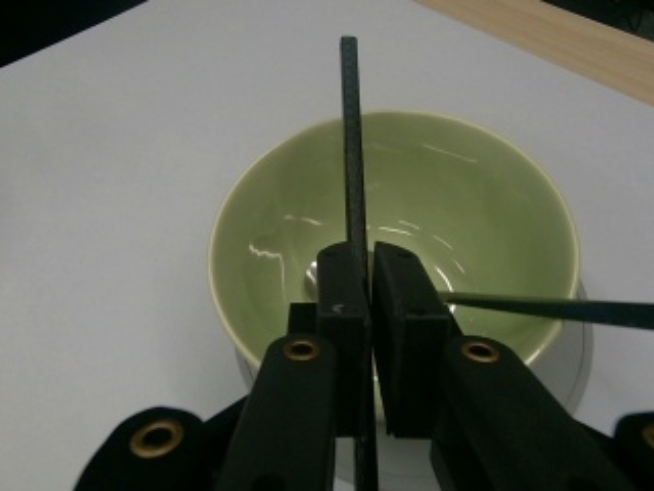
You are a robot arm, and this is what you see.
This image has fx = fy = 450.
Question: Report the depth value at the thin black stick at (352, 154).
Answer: 11.9 centimeters

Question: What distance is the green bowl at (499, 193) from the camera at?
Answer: 17.6 centimeters

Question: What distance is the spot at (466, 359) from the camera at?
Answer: 6.8 centimeters

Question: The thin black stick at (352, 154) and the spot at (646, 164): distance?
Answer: 21.2 centimeters

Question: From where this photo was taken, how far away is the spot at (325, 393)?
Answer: 6.1 centimeters

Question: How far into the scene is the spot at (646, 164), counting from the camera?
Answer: 24.6 centimeters

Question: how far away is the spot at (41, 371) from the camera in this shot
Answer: 20.8 centimeters

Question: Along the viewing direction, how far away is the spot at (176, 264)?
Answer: 23.6 centimeters

